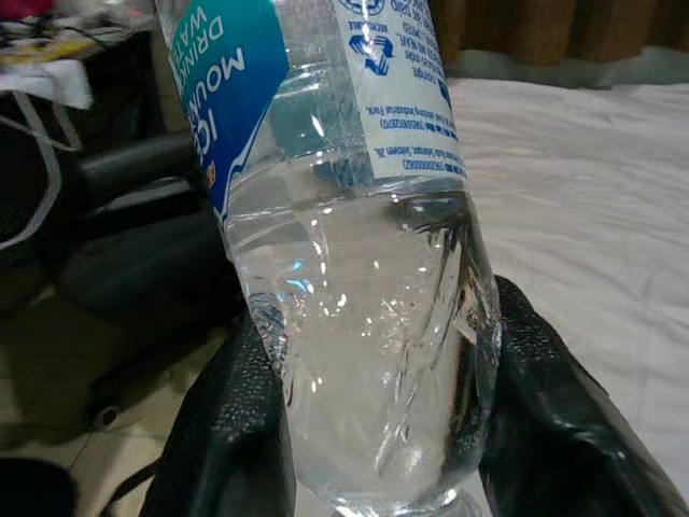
> Estimate the distance between the camera and pixel column 598, row 352. Answer in centimetres.
39.0
> Guess how far pixel column 453, row 16 is from the lens. Answer in centimetres.
83.7
> depth of pixel column 191, row 211
Answer in centimetres.
79.5
> From the camera's point of view, is pixel column 115, row 420 or pixel column 268, row 417 farther away?
pixel column 115, row 420
> Assess if pixel column 59, row 485 is at a larger distance from the camera than pixel column 416, row 125.
yes
